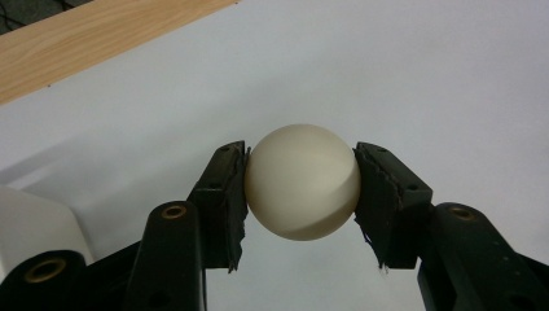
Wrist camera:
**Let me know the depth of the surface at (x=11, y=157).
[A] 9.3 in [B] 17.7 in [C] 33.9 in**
[A]

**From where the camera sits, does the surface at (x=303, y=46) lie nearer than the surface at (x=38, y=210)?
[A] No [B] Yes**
[A]

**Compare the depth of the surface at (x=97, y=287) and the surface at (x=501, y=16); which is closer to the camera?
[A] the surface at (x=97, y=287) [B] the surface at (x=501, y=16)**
[A]

